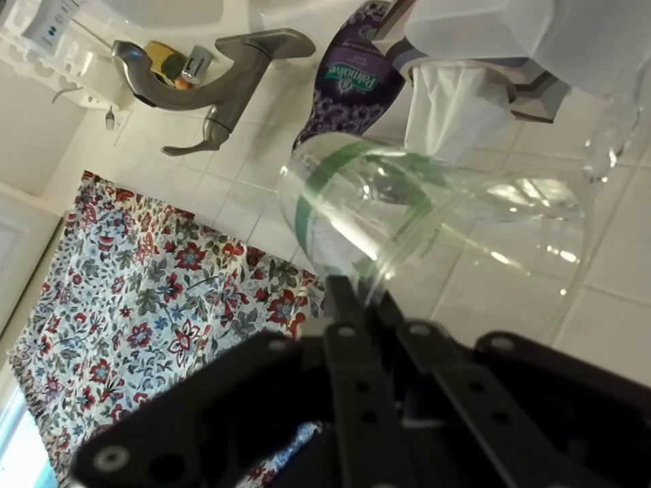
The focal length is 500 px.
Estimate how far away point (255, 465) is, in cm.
11.3
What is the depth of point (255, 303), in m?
0.57
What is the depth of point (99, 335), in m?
0.88
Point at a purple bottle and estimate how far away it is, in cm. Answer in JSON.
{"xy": [353, 85], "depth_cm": 58.3}
